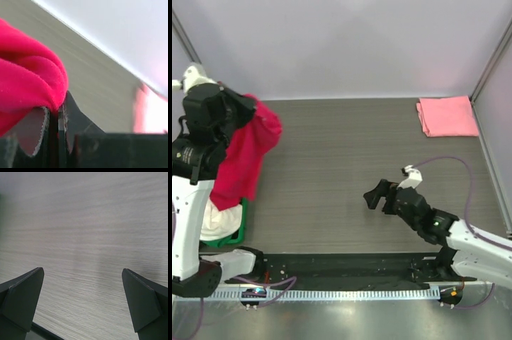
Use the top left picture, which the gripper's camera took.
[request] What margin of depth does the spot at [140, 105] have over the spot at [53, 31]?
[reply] 168 mm
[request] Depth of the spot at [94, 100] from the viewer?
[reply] 789 mm
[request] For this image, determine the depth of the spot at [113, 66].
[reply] 883 mm
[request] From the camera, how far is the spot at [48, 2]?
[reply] 715 mm
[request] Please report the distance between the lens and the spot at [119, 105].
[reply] 861 mm
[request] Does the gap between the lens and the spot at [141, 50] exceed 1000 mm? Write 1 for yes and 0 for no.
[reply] 0
